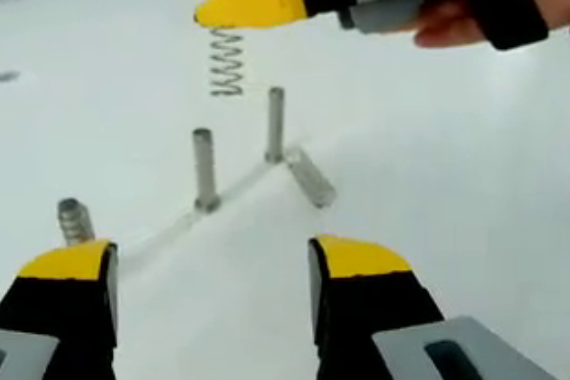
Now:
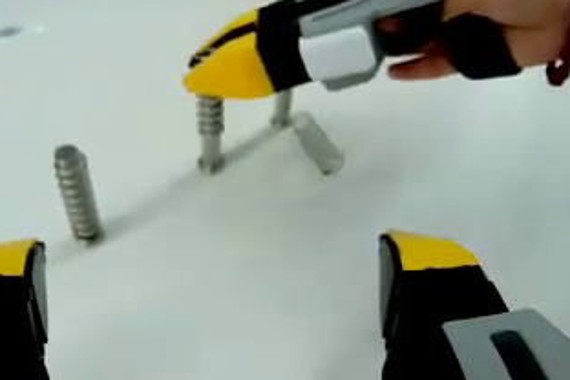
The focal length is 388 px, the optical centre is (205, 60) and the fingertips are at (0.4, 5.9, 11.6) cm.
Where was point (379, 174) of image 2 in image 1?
[371, 202]
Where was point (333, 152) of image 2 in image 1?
[326, 184]
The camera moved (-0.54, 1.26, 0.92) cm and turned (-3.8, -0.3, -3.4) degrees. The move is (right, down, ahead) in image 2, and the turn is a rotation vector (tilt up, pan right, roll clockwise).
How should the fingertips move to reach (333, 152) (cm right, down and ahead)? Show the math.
Same point in image 1: (326, 184)
Lens distortion: large, but it has little effect on this depth
Corrected for the turn = (326, 184) rotated by (3.8, 0.3, 3.4) degrees = (319, 163)
Disparity in x = 319 - 333 = -14 px
Pixels from centre = 319 - 205 = 114 px
Depth = (focal length × move right - pixels from centre × move ahead) / disparity = (388 × (-0.54) - 114 × 0.92) / (-14) = (-209.52 - 104.88) / (-14) = -314.4 / (-14) = 22.5 cm
Right of the camera ≈ 7.9 cm
Down from the camera ≈ 5.6 cm
Offset = (right, down, depth) - fingertips = (7.9, 5.6, 22.5) - (0.4, 5.9, 11.6) = (7.5, -0.3, 10.9) cm
Between the fingers? no
